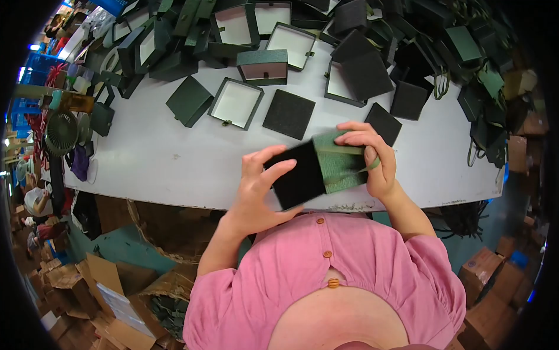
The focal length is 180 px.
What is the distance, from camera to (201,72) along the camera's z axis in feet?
1.162

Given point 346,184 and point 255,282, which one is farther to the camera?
point 346,184

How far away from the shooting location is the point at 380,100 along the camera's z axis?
0.338 metres

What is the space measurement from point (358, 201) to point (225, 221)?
0.917 feet

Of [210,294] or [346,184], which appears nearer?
[210,294]

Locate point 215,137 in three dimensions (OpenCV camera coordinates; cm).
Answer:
(-13.7, -8.0, 36.4)

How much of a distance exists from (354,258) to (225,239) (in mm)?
206

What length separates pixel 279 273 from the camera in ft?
0.695

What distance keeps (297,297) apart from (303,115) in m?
0.311

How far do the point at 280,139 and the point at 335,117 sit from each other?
12.5 centimetres

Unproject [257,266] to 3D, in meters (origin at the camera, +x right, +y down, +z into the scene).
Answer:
(-0.033, 0.134, 0.242)

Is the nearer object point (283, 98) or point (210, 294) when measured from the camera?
point (210, 294)

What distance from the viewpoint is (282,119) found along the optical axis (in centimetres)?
34.6

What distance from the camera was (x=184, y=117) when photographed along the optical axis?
0.339 metres

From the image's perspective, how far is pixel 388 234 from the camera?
24.3 cm

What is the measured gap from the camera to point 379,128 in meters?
0.338

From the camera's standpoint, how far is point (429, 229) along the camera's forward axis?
0.881 feet

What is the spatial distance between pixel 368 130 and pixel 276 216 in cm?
19.4

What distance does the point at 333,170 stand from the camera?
269mm

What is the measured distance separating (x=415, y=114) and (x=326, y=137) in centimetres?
26.6

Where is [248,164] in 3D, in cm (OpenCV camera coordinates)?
(-4.6, -1.6, 26.5)
